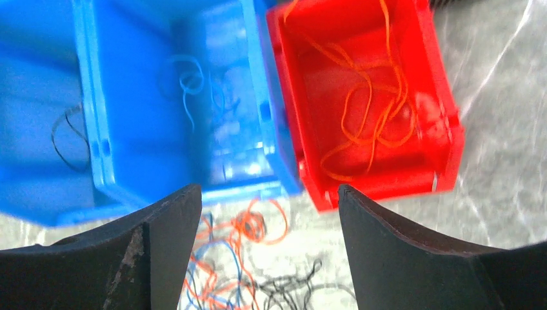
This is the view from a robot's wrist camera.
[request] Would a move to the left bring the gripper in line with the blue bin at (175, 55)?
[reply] Yes
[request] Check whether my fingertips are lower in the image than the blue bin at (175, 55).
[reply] Yes
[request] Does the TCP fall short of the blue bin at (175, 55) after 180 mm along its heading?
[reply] Yes
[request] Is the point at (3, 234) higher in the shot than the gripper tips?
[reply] No
